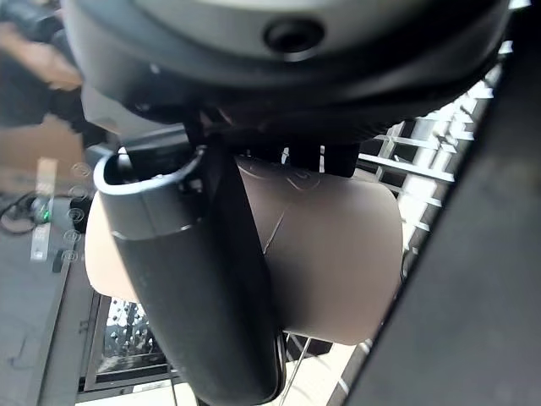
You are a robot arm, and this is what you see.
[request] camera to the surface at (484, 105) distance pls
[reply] It's 5.0 in away.
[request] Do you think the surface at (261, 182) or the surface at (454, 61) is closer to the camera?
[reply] The surface at (454, 61).
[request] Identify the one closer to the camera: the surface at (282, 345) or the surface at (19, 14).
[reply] The surface at (282, 345) is closer.
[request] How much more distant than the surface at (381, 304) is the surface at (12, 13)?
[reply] By about 3.4 in.
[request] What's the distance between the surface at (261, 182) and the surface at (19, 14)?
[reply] It's about 9.5 in.
